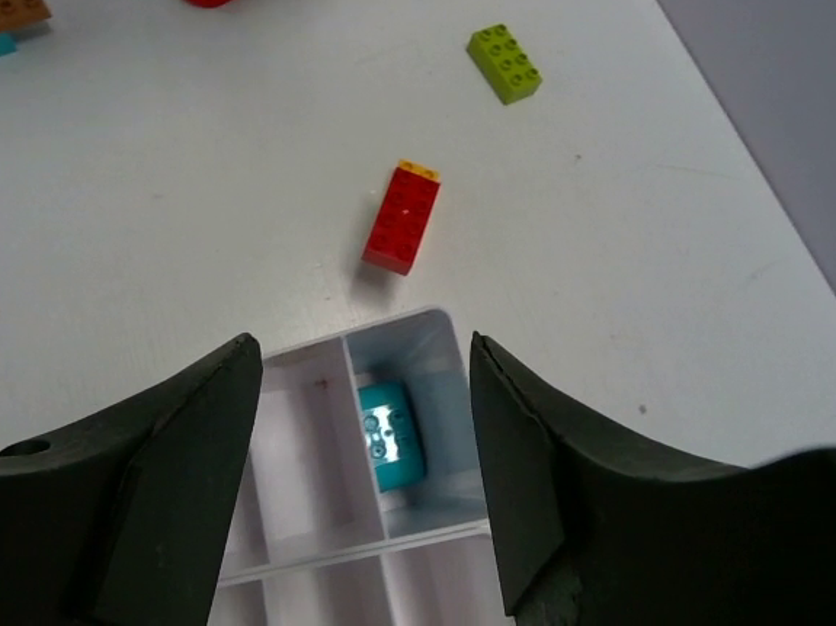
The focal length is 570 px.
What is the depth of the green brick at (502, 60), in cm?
47.7
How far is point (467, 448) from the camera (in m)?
0.256
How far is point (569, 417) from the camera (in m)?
0.092
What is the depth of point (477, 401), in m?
0.141
